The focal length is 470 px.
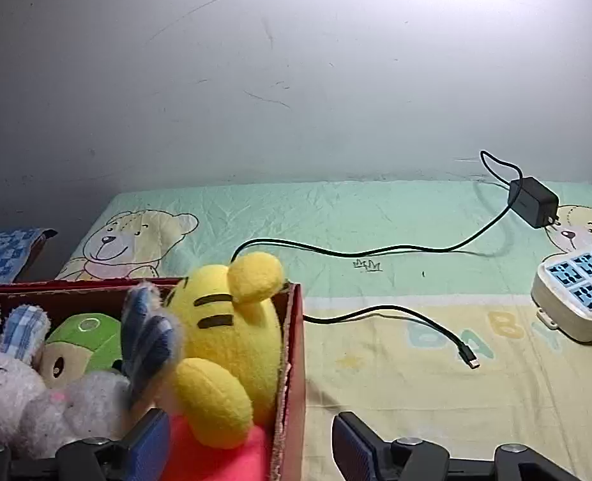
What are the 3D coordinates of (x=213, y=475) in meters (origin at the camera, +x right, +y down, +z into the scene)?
(-0.037, 0.107, 0.196)

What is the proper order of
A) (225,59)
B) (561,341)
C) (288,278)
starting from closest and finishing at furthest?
(561,341) < (288,278) < (225,59)

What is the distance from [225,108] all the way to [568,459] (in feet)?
1.94

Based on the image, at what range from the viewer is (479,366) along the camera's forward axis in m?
0.40

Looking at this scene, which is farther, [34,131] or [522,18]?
[34,131]

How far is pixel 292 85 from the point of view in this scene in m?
0.63

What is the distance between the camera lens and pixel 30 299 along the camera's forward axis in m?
0.32

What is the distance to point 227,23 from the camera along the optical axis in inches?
22.96

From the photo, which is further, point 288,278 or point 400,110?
point 400,110

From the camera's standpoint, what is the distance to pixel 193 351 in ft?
0.72

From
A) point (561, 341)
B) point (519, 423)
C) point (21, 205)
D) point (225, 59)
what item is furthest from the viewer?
point (21, 205)

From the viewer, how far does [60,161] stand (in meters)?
0.71

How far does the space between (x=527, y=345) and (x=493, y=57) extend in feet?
1.28

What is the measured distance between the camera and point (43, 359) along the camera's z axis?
281mm

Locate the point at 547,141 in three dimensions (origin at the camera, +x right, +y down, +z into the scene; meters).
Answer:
(0.379, -0.158, 0.636)

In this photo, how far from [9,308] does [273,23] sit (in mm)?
467

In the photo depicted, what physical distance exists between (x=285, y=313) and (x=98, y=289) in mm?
137

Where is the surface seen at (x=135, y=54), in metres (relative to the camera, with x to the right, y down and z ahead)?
(-0.218, -0.268, 0.609)

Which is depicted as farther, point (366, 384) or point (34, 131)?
point (34, 131)

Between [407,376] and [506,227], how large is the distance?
11.37 inches

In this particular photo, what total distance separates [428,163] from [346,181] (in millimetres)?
126

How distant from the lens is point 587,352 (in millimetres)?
396

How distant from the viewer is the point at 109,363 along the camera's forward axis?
281 mm
